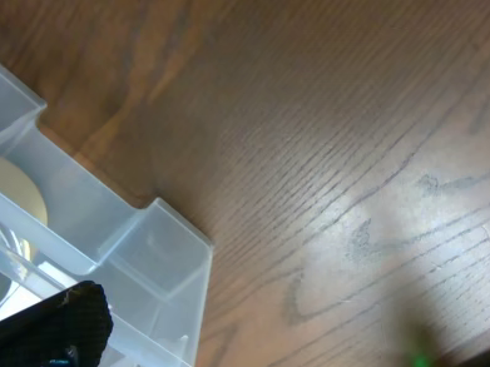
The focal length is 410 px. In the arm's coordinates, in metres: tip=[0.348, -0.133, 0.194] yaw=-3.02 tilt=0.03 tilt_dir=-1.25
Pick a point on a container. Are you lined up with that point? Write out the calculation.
Container: pixel (65, 221)
Where the gripper would land: (300, 106)
Gap right in the image ~ -0.191 m
Gap up in the image ~ -0.097 m
Image right, in the arm's axes = (cos(yaw), sin(yaw)) = (cos(-3.02), sin(-3.02)) = (-0.993, -0.121)
Image up, in the arm's axes = (-sin(yaw), cos(yaw)) = (0.121, -0.993)
Move = gap right * image right + gap up * image up = -0.191 * (-0.993, -0.121) + (-0.097) * (0.121, -0.993) = (0.178, 0.119) m
New position = tip + move = (0.348, -0.133) + (0.178, 0.119) = (0.526, -0.014) m
Length of the move = sqrt(0.178**2 + 0.119**2) = 0.214 m
Lined up (within 0.02 m)? 0.214 >= 0.02, so no
